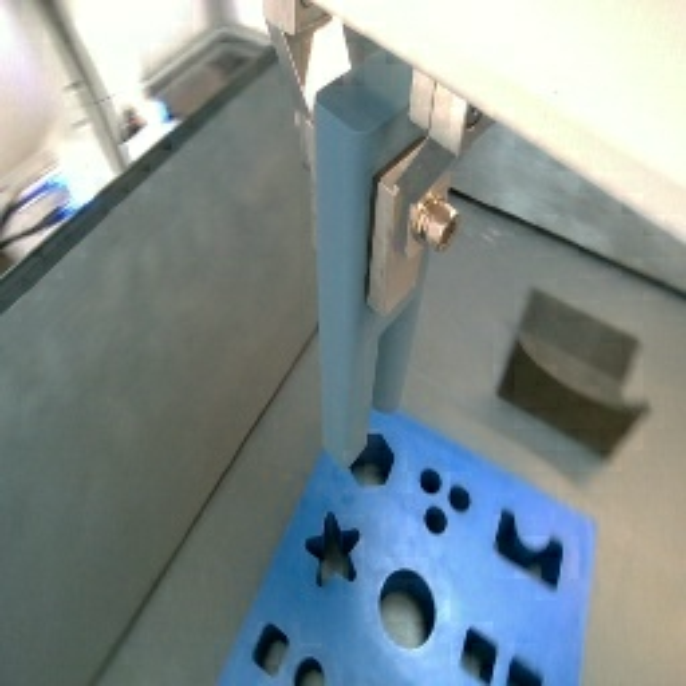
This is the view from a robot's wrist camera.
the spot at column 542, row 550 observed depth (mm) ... 345
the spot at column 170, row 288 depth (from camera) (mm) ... 404
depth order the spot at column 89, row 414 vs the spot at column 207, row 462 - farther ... spot at column 207, row 462
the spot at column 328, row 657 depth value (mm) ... 308
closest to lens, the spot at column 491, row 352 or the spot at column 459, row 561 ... spot at column 459, row 561
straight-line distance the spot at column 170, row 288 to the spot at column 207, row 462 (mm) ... 133
